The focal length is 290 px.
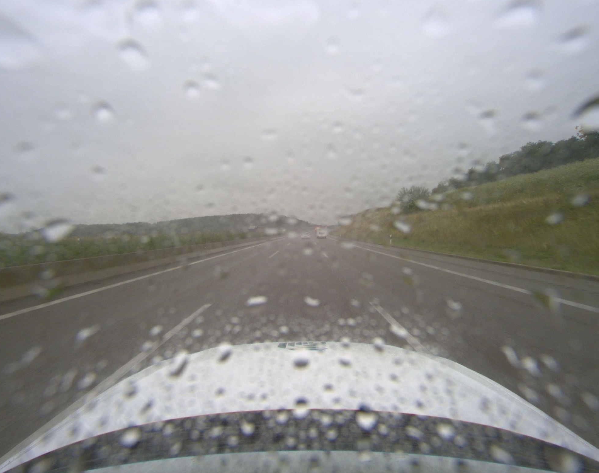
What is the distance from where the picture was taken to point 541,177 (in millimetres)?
33262

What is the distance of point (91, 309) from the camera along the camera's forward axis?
20.0 ft

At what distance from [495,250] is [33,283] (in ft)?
69.3

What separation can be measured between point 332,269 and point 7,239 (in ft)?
33.2

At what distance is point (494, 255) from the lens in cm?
1697

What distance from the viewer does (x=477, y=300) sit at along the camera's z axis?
20.3 ft

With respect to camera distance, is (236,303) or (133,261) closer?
(236,303)

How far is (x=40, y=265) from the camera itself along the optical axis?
796cm

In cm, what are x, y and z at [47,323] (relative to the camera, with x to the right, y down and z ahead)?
(-429, 146, 504)

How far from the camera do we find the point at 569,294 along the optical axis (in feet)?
21.8

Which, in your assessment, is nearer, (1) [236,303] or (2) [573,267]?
(1) [236,303]

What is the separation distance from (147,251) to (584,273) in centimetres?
1641

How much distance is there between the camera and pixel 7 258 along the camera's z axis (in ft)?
24.7

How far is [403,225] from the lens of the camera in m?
42.2

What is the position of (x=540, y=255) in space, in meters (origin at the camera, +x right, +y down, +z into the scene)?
(11.53, 0.91, 14.17)

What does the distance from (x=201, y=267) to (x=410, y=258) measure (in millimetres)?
10535

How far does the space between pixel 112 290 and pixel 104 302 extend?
184cm

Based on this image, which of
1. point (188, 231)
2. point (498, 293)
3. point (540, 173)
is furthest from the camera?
point (540, 173)

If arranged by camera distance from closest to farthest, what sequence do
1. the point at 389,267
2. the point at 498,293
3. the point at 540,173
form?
the point at 498,293, the point at 389,267, the point at 540,173

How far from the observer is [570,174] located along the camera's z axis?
27951 millimetres

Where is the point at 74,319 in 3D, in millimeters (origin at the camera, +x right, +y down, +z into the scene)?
(-4076, 1491, 5350)

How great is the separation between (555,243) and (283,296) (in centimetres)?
1467

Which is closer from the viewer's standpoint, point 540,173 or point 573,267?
point 573,267
